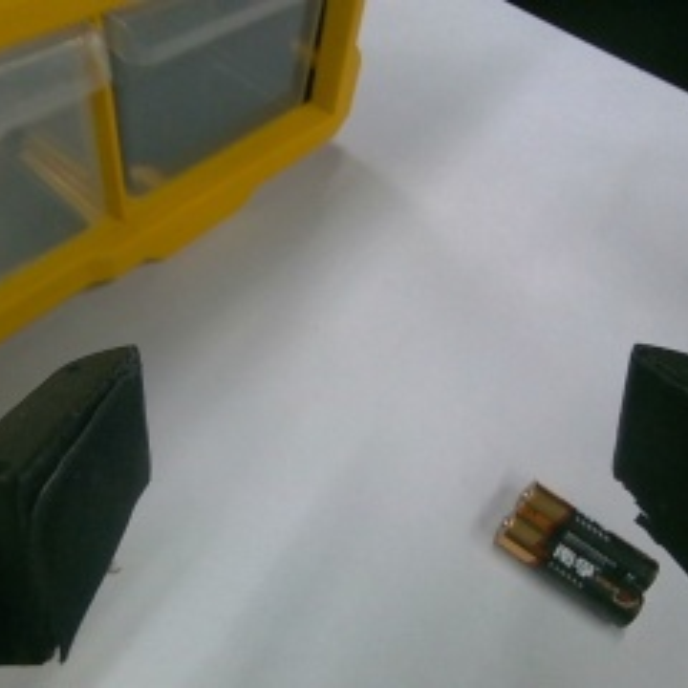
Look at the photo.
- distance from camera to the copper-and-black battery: 21.2 cm
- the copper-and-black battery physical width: 2.6 cm
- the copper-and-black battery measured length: 4.9 cm
